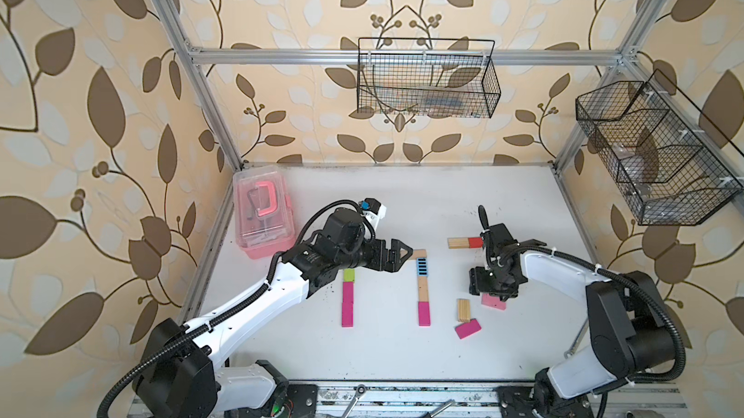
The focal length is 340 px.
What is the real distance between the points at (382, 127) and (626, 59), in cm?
70.2
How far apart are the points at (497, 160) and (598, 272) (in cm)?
78.3
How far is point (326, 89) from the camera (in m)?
1.021
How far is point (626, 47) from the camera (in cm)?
89.8
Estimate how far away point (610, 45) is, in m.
0.920
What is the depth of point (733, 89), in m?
0.649
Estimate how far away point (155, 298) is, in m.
0.834
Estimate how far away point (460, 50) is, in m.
0.925
